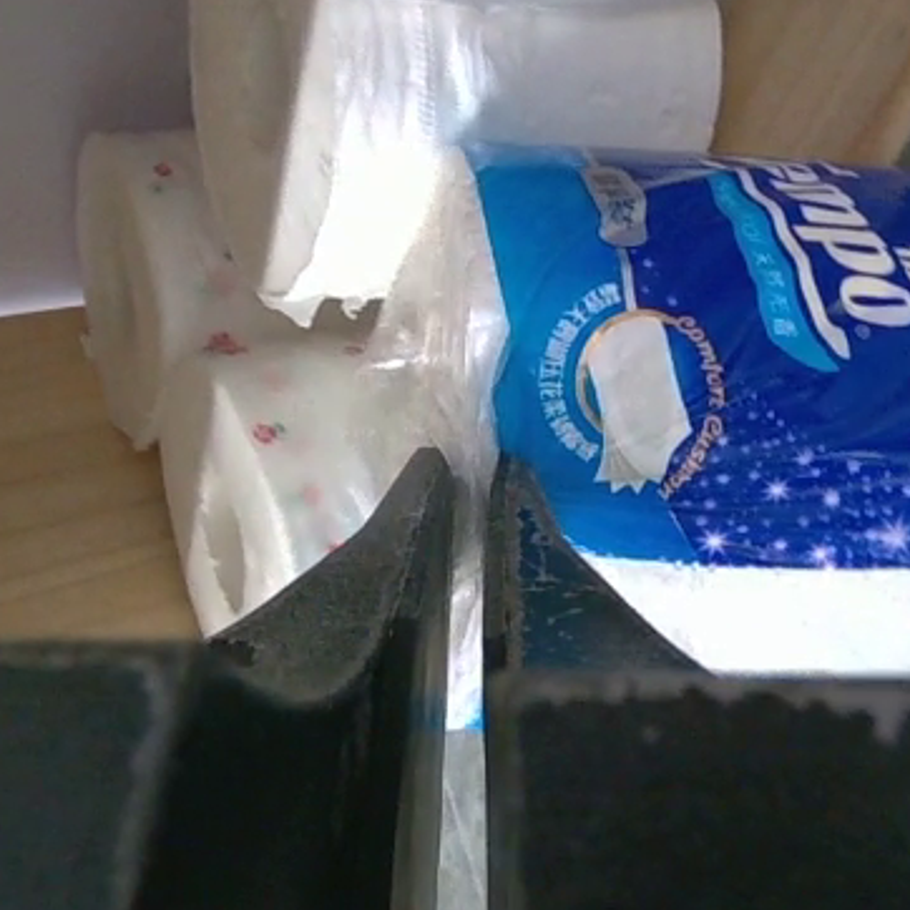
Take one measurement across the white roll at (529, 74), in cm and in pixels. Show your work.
Physical size ≈ 14.8 cm
Edges: (192, 74), (717, 74)
Size in pixels = 717 - 192 = 525 px
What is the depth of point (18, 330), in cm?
38.0
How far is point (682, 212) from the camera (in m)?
0.151
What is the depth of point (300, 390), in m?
0.259
